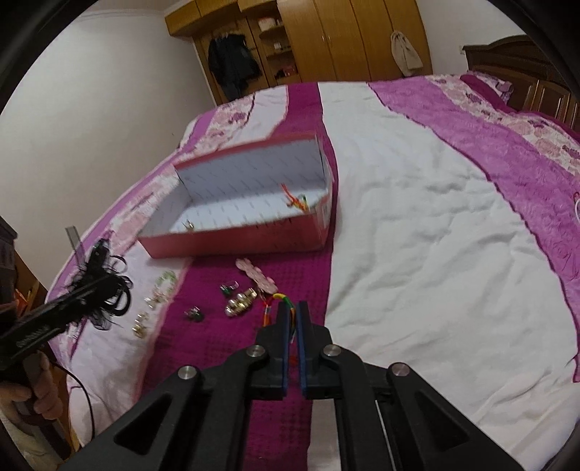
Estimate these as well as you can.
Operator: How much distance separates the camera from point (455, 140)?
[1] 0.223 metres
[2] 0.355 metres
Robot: 2
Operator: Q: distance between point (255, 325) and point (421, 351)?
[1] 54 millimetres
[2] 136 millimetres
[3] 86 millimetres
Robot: 2
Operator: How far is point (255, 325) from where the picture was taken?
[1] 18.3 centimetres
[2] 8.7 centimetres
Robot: 1
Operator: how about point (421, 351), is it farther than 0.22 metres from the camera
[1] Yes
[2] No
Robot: 2
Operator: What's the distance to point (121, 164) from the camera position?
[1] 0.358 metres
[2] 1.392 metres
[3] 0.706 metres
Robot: 2
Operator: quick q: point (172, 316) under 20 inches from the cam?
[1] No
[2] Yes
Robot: 2
